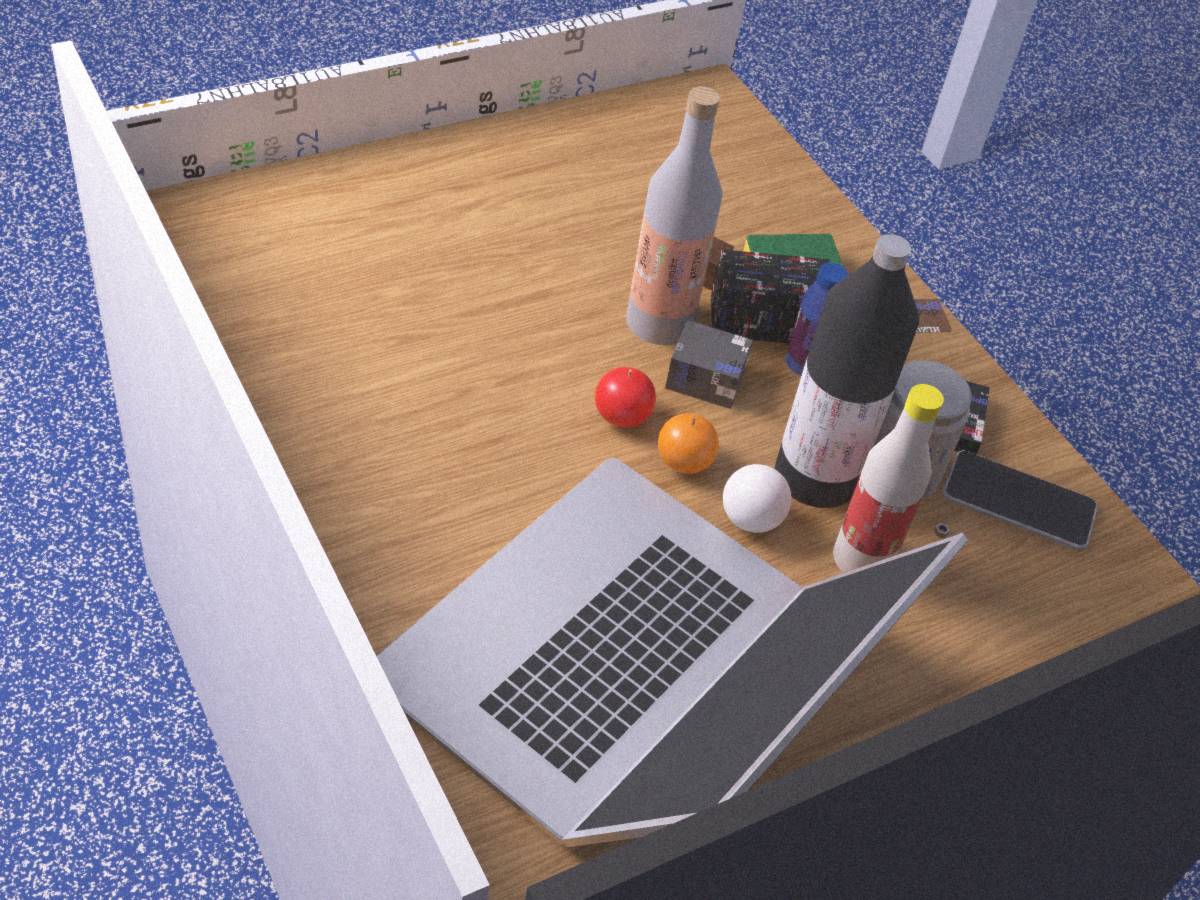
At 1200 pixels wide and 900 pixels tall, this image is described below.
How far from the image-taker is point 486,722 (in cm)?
132.5

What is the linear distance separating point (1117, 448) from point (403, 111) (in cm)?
144.7

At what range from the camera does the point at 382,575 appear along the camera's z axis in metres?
1.430

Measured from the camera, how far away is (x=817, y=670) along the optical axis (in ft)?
3.975

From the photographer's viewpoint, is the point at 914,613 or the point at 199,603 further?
the point at 199,603

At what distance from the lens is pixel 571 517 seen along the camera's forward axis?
148.6 centimetres

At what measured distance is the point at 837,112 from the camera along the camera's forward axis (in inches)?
126.49

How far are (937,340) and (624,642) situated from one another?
57.5cm

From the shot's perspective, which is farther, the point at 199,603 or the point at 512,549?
the point at 199,603

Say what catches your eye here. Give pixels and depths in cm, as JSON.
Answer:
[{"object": "laptop", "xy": [636, 659], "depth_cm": 138.4}, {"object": "bottle", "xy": [890, 486], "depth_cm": 138.7}]

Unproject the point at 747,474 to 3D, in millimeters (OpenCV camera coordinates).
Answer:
(142, 24, 1480)

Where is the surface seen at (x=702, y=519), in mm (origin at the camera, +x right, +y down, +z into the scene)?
(100, 68, 1503)

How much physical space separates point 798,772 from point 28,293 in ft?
6.701

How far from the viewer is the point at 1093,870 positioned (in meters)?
1.458

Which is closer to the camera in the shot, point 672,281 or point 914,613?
point 914,613

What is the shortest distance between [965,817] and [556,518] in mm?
518

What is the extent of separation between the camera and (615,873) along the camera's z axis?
2.888ft

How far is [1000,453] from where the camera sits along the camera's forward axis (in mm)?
1625
